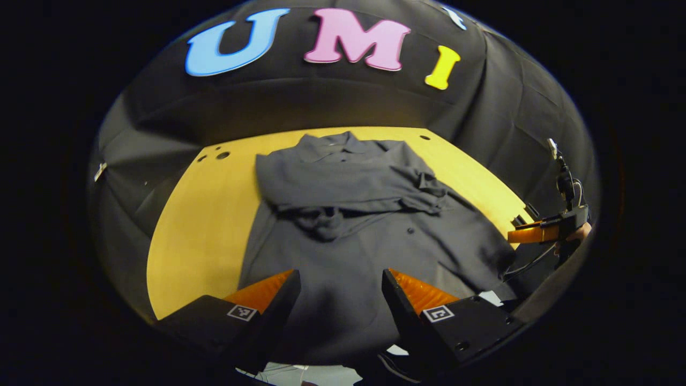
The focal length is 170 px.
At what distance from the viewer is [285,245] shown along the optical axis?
24.3 cm

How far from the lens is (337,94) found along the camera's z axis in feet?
1.68

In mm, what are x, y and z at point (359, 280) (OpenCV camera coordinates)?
(22, 130, 207)

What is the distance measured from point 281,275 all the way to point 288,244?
0.436ft

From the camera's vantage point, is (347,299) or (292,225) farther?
(292,225)

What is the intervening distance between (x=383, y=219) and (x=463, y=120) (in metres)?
0.81

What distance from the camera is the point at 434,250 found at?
244 mm

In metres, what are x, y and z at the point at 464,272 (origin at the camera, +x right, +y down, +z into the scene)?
(0.199, 0.141, 0.202)

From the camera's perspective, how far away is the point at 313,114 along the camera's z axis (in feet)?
1.87

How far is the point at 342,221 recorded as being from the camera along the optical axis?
0.27m

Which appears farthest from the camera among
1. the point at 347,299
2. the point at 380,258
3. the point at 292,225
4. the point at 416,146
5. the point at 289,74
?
the point at 416,146

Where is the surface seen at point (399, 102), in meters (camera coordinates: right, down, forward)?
(0.238, -0.456, 0.600)

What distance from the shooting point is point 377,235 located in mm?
266

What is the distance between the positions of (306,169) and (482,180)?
56.0 cm

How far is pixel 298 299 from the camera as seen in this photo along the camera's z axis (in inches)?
7.02

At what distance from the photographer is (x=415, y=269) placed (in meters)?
0.22

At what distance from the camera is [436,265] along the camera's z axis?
0.734ft

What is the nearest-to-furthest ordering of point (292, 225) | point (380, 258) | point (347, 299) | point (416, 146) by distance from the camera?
point (347, 299) < point (380, 258) < point (292, 225) < point (416, 146)

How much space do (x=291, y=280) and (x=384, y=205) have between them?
22.2 centimetres

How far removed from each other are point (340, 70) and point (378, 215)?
0.54 meters

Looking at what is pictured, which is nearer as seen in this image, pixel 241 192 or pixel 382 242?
pixel 382 242

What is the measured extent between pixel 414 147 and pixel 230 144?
686 millimetres
